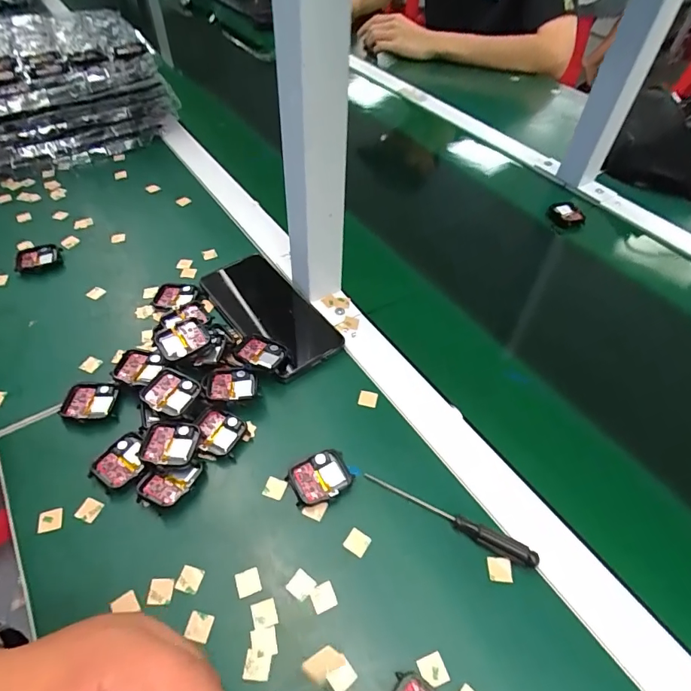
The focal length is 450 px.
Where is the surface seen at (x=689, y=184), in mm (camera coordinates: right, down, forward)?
(483, -226, 636)

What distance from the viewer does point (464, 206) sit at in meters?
1.499

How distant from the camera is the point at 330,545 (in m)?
0.326

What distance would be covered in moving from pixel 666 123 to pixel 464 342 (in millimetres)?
517

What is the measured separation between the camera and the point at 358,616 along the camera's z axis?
301 mm

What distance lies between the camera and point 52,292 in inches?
19.52

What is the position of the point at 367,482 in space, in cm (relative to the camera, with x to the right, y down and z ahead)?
(1.8, 10.8, 35.6)

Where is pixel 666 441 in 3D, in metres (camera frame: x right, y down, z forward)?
(0.677, 0.202, 0.952)

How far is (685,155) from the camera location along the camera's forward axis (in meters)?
0.621

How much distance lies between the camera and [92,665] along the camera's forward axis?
199 mm

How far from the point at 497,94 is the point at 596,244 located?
64.1cm

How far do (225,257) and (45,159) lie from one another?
1.144ft

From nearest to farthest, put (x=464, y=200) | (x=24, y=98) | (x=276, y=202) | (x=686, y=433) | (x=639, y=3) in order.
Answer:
(x=639, y=3)
(x=24, y=98)
(x=686, y=433)
(x=276, y=202)
(x=464, y=200)

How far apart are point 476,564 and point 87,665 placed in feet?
0.783

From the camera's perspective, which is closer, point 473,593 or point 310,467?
point 473,593

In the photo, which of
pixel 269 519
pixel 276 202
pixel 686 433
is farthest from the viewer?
pixel 276 202

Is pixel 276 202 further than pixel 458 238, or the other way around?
pixel 458 238

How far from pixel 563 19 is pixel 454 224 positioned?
2.259 ft

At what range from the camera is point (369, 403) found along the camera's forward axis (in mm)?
406

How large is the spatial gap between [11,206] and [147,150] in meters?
0.205

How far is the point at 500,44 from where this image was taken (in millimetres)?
917

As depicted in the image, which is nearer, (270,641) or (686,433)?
(270,641)

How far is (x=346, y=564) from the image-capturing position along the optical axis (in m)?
0.320
